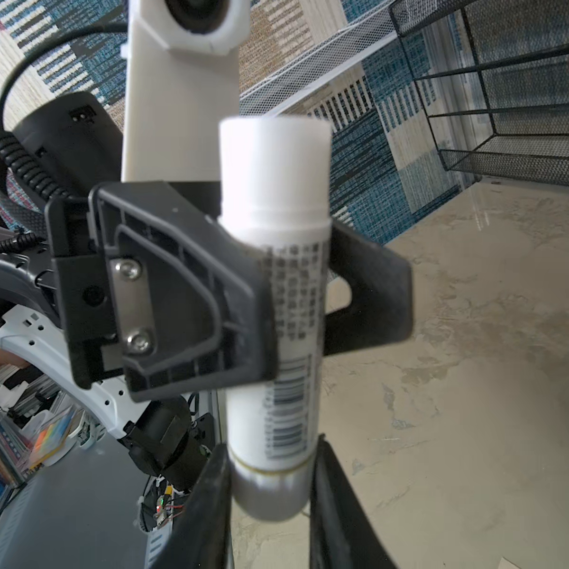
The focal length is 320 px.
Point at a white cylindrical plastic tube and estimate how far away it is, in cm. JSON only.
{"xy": [275, 172], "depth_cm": 5.8}
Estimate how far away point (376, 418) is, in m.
0.41
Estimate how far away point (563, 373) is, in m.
0.34
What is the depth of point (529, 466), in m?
0.30
